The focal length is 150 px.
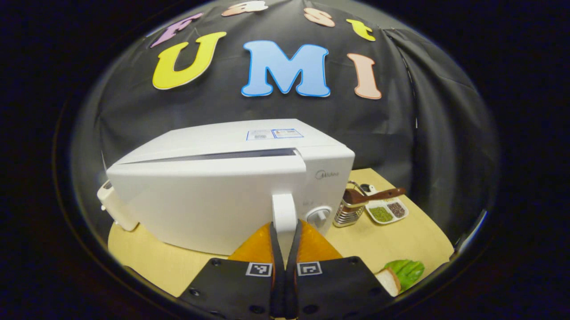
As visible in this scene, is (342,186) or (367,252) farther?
(367,252)

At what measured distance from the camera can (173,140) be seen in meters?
0.216

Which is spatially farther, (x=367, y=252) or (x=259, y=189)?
(x=367, y=252)

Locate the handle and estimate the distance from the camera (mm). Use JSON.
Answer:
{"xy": [284, 208], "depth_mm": 130}

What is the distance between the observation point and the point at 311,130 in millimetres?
269

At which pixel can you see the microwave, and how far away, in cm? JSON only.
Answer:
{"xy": [222, 195], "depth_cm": 13.9}

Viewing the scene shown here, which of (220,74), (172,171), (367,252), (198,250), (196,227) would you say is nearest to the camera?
(172,171)

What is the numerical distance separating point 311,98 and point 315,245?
1.872 feet

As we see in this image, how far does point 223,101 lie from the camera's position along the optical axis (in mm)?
462

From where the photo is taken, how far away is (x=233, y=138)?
0.691ft

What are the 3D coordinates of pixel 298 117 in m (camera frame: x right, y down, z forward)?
(0.054, -0.207, 0.549)

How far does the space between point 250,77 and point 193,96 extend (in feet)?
0.784

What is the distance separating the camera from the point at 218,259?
0.062 m

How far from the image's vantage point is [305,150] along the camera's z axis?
0.556 ft

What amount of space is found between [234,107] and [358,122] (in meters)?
0.548

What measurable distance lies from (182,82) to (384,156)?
3.389ft

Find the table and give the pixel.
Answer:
(392, 244)

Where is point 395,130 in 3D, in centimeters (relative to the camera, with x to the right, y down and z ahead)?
(60.0, -19.6, 58.8)

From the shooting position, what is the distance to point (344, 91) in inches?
20.33

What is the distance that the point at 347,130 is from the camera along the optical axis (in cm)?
59.1
